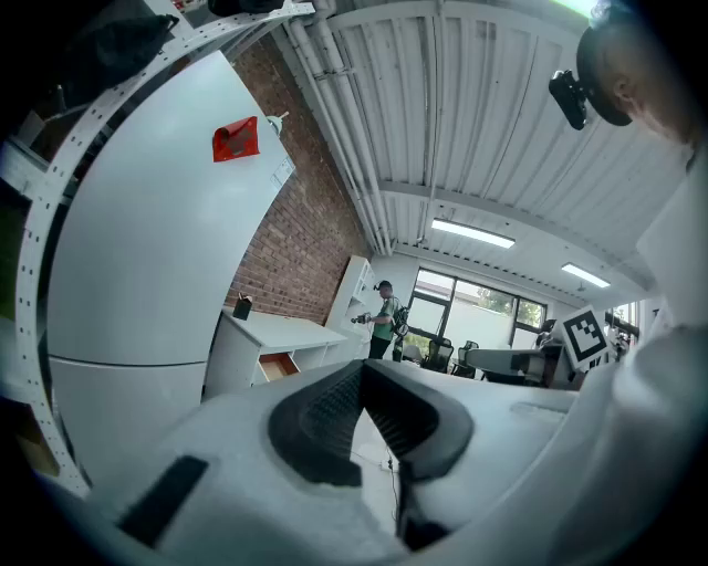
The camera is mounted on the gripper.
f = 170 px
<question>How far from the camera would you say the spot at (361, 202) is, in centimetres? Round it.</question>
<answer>It's about 224 centimetres away.</answer>
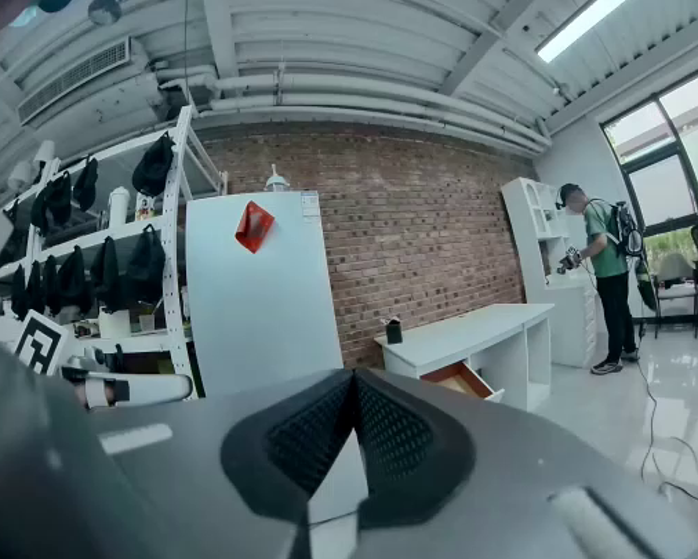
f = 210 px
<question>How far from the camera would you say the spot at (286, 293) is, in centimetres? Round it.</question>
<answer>It's about 73 centimetres away.</answer>
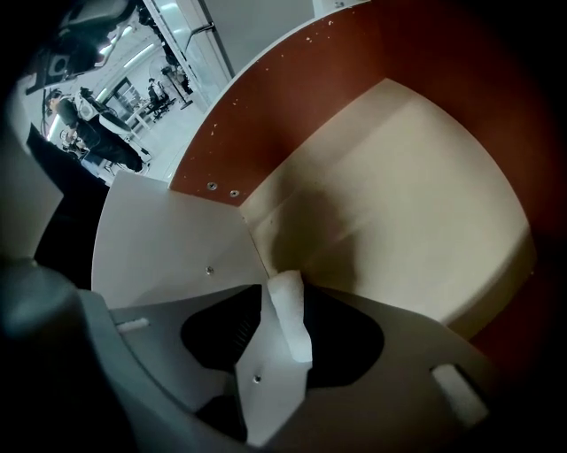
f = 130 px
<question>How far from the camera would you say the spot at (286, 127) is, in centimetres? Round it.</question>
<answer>It's about 11 centimetres away.</answer>
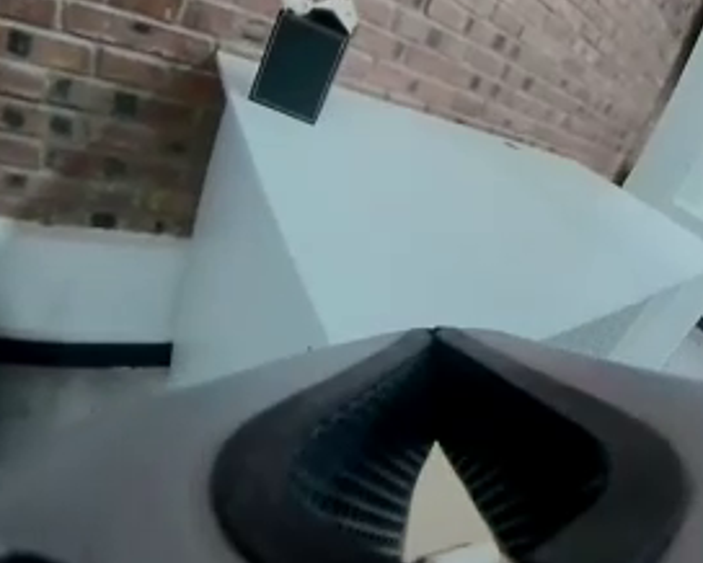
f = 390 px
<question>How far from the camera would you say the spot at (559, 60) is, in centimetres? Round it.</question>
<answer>It's about 87 centimetres away.</answer>
